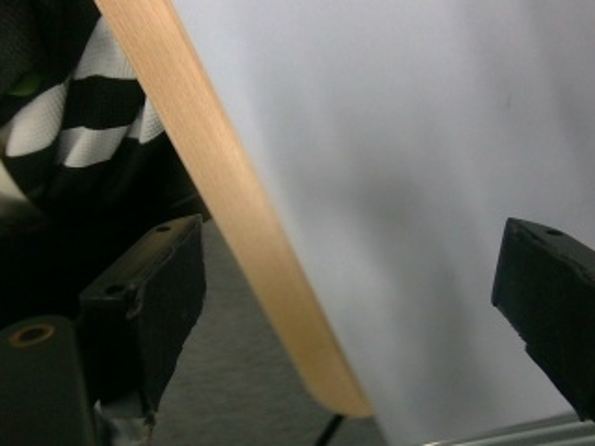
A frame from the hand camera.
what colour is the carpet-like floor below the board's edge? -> dark grey
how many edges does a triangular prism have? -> 9 edges
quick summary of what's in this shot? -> Two black gripper jaws over a pale, smooth surface with a light wood edge, with black-and-white striped fabric at top left and floor below.
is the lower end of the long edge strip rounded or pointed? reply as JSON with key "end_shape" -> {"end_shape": "rounded"}
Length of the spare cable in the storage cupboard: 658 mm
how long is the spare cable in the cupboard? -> The spare cable is 658 mm long.
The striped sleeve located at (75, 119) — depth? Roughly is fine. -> Roughly 233 mm.
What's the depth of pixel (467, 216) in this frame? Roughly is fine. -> 142 mm, roughly.
